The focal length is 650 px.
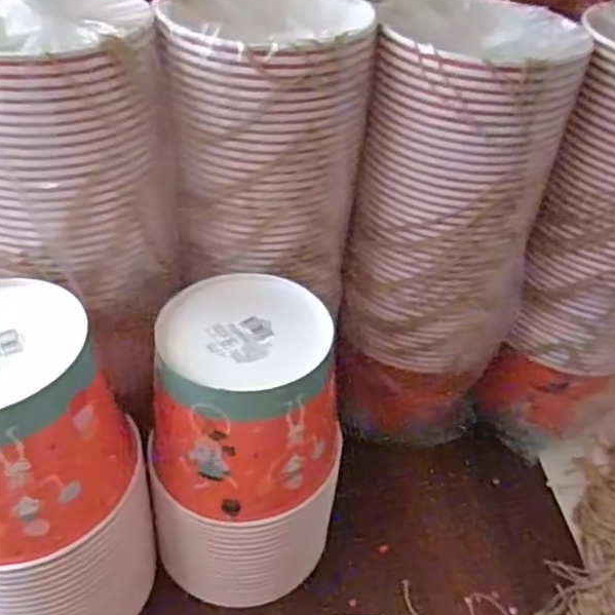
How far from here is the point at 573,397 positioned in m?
0.68

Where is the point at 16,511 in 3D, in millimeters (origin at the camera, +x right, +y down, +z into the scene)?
(-184, 129, 410)

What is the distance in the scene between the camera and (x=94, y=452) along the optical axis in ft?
1.42

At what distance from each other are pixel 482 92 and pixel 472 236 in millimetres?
120

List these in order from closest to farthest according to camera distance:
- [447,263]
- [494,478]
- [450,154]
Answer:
[450,154], [447,263], [494,478]

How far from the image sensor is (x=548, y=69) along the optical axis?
44.3 centimetres

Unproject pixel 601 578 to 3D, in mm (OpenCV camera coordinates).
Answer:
(272, 251, 607)

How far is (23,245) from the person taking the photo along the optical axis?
0.47 m

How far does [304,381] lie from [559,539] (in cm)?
37.6

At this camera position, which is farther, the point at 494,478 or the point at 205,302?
the point at 494,478

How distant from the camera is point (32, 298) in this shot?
453 millimetres

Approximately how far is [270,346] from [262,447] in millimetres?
72

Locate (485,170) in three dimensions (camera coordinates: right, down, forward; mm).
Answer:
(134, -103, 492)

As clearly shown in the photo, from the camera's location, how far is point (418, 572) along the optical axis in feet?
2.03

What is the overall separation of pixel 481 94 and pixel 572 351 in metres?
0.29

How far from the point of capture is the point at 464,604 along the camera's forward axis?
0.60m

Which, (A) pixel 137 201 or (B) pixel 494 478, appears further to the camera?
(B) pixel 494 478

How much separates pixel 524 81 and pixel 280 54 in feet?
0.55

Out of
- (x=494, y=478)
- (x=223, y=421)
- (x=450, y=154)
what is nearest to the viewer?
(x=223, y=421)

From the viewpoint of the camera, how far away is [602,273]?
56.9cm

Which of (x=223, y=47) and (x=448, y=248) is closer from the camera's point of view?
(x=223, y=47)

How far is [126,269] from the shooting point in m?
0.50

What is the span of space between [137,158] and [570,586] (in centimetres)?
54.2
